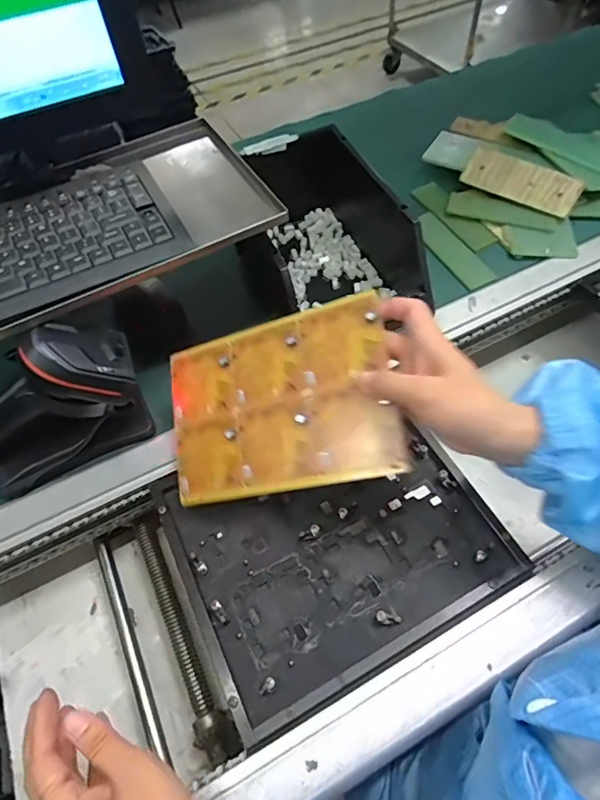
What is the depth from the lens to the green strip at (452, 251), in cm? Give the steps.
Edges: (418, 218), (486, 285)
Real size across the view ≈ 12.6 cm
Size in pixels = √((486 - 418)² + (285 - 218)²) = 95 px
Focal length ≈ 460 px
Distance = focal length · real size / size in pixels = 460 · 12.6 / 95 = 61.0 cm
